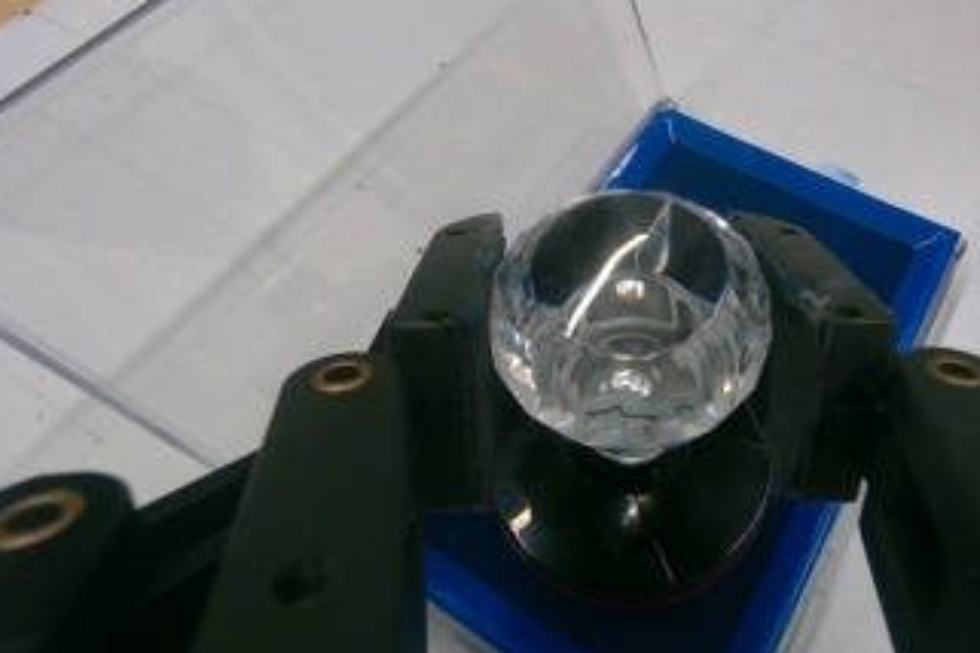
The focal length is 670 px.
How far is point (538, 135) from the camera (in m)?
0.199
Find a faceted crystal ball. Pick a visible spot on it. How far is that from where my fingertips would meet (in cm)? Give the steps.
Where the fingertips would meet: pixel (613, 286), depth ≈ 10.8 cm
Faceted crystal ball: pixel (630, 321), depth ≈ 8.7 cm
Ahead = object depth − fingertip depth = 8.7 − 10.8 = -2.1 cm
Right of the fingertips ≈ 0.1 cm
Down from the fingertips ≈ 0.5 cm
Total distance = √(ahead² + right² + down²) = √((-2.1)² + 0.1² + 0.5²) = 2.2 cm
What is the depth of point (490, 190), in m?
0.188
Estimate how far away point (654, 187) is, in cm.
16.9
